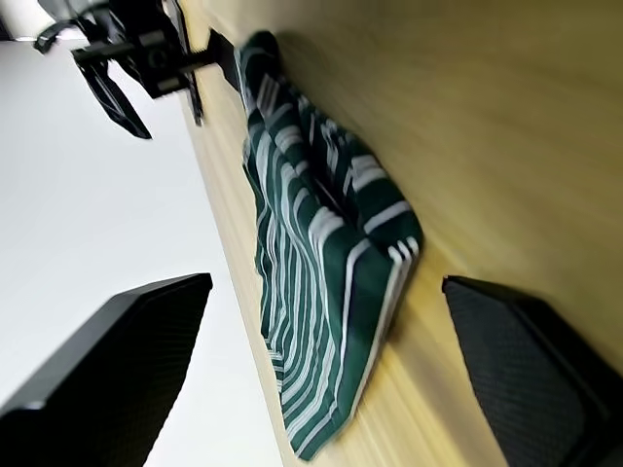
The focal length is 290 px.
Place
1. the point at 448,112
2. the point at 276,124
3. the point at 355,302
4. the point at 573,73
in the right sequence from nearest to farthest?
1. the point at 573,73
2. the point at 448,112
3. the point at 355,302
4. the point at 276,124

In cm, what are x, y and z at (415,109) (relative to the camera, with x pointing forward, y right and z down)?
(10.1, 3.4, -4.9)

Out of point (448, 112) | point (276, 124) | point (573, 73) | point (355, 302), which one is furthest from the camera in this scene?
point (276, 124)

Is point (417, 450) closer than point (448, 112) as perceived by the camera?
No

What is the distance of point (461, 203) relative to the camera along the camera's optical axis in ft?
0.304

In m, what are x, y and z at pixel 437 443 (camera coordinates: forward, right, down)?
(0.130, 0.054, 0.084)

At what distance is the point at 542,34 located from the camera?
2.53 inches

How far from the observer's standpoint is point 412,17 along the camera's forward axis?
9.3cm

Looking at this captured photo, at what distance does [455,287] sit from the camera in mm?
85

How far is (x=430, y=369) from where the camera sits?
12.4cm

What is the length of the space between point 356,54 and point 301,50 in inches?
2.27

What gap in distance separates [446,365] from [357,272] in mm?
50

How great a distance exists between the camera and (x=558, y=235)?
2.76 inches

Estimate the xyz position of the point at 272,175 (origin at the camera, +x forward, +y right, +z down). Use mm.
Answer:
(167, -24, -44)

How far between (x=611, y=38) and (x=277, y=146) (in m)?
0.133

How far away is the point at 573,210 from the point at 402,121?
0.206ft

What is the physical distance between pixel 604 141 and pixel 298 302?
17.3 cm

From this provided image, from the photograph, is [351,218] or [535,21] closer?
[535,21]

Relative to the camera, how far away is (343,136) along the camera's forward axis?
0.134 m

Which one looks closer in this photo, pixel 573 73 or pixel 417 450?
pixel 573 73

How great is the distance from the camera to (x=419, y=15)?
0.091 meters

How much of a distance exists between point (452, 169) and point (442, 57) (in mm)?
33

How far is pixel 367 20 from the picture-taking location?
11.3 cm
